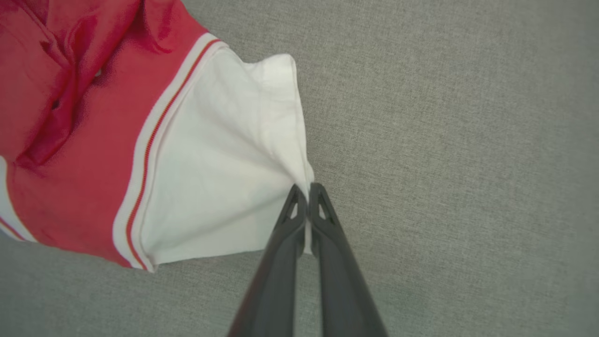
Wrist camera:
Measured from the camera, the point at column 442, row 234 is 6.1 in away.
The point at column 449, row 272 appears at a camera distance of 6.0 in.
From the camera's viewpoint, the closer of the point at column 219, row 212 and the point at column 92, row 266 is the point at column 219, row 212.
The point at column 536, row 94 lies at roughly 6.7 in from the camera.
From where the picture was taken, the point at column 496, row 310 is about 6.0 in away.
distance from the point at column 346, row 49 to the point at column 219, row 212 is roughly 5.7 in
distance from the point at column 442, row 234 to the point at column 92, row 266 is roughly 9.7 in
